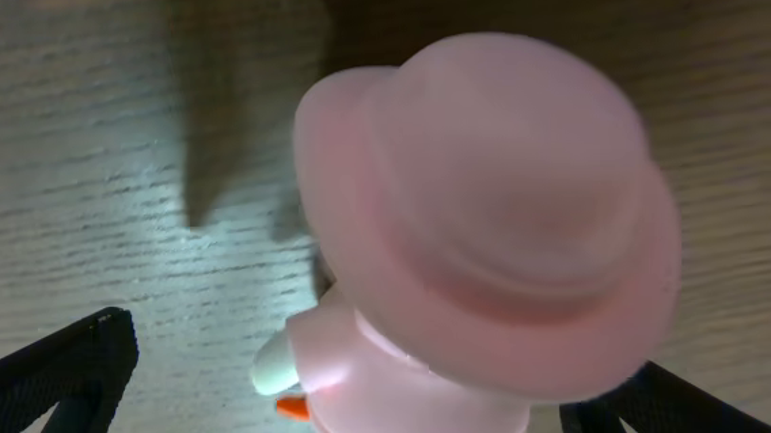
To point the jaws dead-on at the toy at (490, 230), how much should they move horizontally and vertically in the tool frame? [centimetres]
2.6 to the right; 3.3 up

Distance of the toy at (490, 230) from the lens? [centimetres]
7.6

